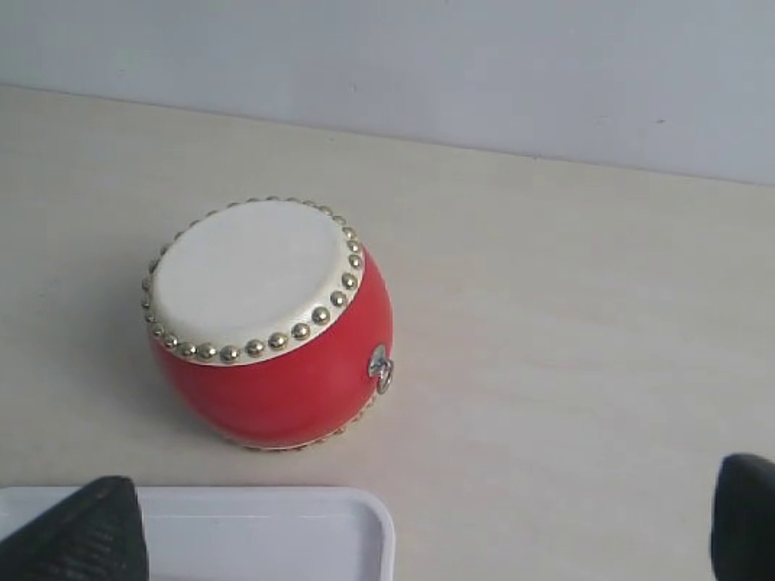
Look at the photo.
Find: distance between gripper tips and the tray near (312, 542). Round it. Reply in plain English.

Close to 29 cm.

Find: distance between gripper tips and the drum near (267, 307). Round it. Reply in plain English.

Close to 26 cm.

